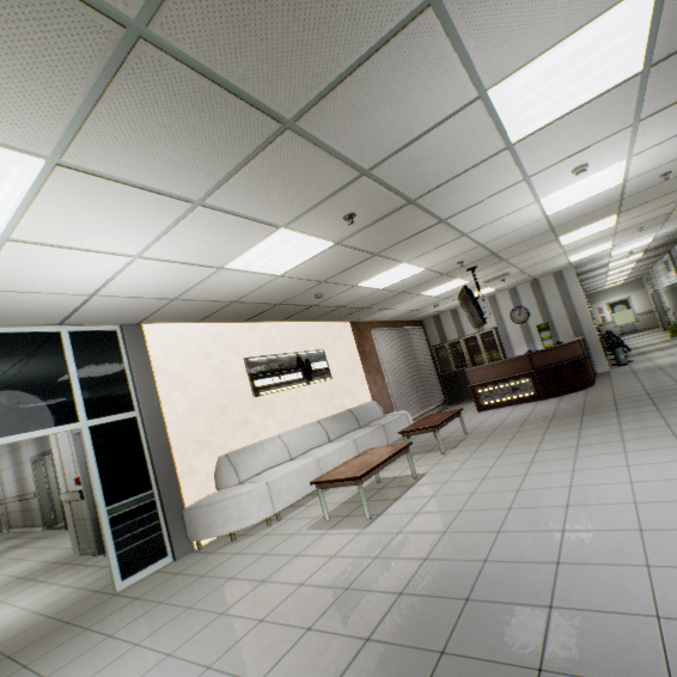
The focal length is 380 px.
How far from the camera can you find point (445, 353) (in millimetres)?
13830

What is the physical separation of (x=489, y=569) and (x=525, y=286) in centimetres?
1159

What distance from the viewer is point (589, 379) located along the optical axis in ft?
31.5

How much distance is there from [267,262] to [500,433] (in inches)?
210

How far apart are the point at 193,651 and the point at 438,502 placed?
9.36ft

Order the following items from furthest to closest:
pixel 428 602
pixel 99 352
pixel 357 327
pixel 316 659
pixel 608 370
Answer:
pixel 608 370, pixel 357 327, pixel 99 352, pixel 428 602, pixel 316 659

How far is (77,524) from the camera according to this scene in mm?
6593

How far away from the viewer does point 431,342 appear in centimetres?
1449

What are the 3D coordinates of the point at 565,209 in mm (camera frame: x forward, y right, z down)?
(6110, 3468, -1959)

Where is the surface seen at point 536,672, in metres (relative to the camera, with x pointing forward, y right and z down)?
(1.80, 0.95, 1.61)

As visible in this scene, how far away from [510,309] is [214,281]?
10.9 meters

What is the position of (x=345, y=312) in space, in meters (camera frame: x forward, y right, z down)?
(9.02, 0.14, -0.59)

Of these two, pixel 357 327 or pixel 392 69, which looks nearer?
pixel 392 69

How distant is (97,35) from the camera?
166 centimetres

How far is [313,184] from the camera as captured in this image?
3303 millimetres

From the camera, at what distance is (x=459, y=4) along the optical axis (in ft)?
6.80

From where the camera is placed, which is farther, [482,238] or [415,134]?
[482,238]

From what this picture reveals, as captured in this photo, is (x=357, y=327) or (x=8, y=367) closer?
(x=8, y=367)

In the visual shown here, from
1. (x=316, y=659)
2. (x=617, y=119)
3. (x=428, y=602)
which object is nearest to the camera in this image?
(x=316, y=659)

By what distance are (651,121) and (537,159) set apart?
1.11 meters

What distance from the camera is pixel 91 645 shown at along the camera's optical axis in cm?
318

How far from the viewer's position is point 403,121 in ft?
9.35

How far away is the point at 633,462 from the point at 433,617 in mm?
3065
